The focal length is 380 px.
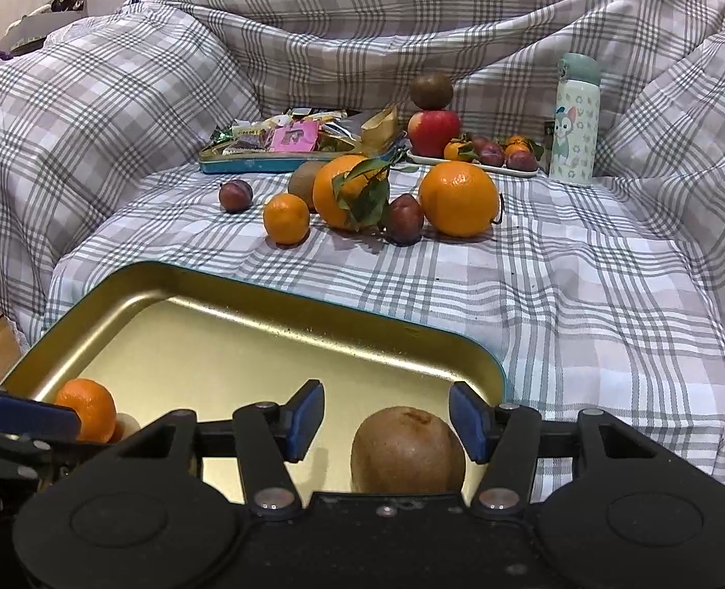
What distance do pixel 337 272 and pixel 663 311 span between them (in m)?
0.265

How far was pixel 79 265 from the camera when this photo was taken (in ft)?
1.104

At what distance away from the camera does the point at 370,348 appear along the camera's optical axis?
0.826 feet

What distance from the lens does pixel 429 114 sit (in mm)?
491

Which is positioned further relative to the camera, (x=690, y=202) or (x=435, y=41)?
(x=435, y=41)

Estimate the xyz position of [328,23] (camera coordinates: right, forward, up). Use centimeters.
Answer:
(-6.8, 55.4, 47.7)

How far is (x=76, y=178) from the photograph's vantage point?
39.7cm

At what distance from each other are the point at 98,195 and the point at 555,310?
568mm

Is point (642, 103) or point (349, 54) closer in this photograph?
point (642, 103)

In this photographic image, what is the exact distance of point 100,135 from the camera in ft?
1.346

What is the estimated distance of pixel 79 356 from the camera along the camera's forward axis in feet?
0.787

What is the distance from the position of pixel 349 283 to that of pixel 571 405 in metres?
0.175

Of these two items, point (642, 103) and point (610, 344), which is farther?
point (642, 103)

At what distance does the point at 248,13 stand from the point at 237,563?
0.780m

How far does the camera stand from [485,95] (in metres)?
0.524

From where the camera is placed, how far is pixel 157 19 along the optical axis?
522 millimetres

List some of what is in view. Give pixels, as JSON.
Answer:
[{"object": "kiwi", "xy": [408, 454]}]

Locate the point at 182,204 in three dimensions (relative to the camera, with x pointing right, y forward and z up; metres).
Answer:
(-0.232, 0.444, 0.115)
